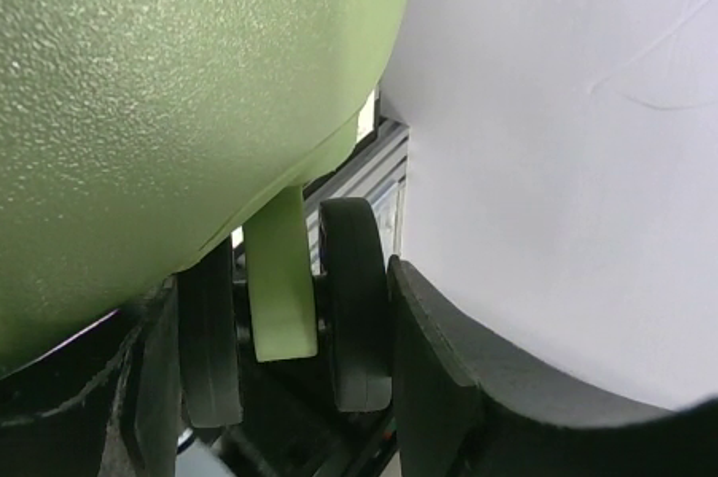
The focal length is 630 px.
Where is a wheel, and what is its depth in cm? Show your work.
Pixel: (359, 315)
Edges: (344, 199), (368, 411)
Size in pixels = √((368 − 344)² + (411 − 199)²) = 213 px
Actual size ≈ 4.6 cm
Distance from the camera = focal length × actual size ÷ size in pixels = 630 × 4.6 ÷ 213 = 13.6 cm
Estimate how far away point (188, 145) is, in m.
0.093
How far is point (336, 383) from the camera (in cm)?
13.5
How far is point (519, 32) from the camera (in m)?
0.584
